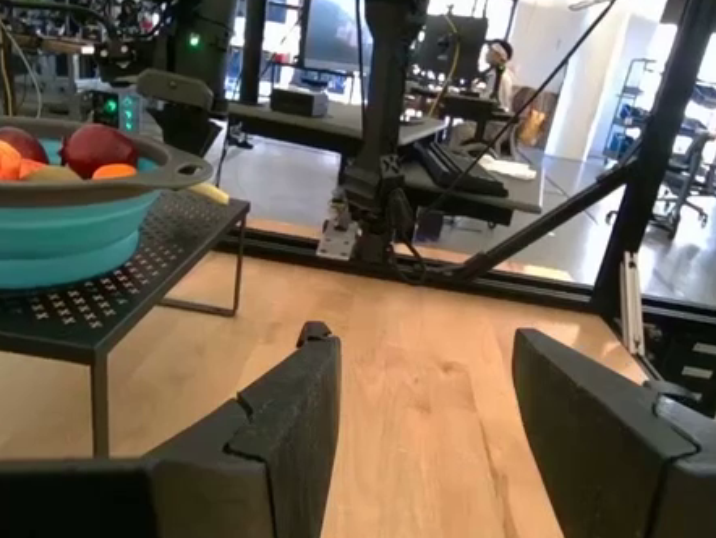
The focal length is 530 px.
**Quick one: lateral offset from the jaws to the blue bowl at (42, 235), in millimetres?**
Left: 196 mm

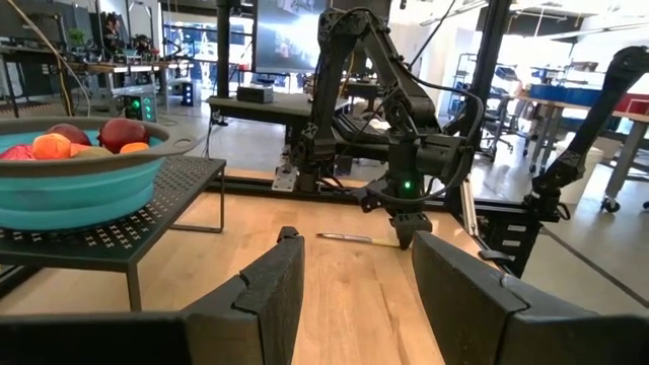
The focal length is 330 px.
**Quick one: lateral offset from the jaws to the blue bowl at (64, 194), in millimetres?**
Left: 230 mm

